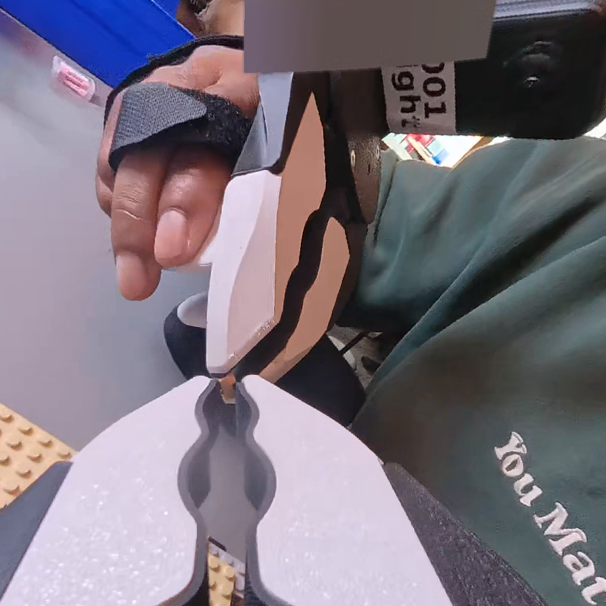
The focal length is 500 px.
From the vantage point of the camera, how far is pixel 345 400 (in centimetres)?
37.8

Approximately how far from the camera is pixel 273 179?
15.0cm

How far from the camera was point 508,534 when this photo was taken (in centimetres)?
26.1

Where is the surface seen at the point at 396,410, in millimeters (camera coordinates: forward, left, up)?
(337, -60, -76)

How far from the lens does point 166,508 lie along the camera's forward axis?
7.7 cm

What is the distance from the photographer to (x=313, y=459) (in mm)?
94

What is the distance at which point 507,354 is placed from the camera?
0.326 meters

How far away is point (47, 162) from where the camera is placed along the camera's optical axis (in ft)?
1.148

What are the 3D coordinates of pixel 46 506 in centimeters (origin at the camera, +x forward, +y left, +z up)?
(7.4, 4.3, -3.4)

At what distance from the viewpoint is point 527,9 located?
0.194m

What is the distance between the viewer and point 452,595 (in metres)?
0.067
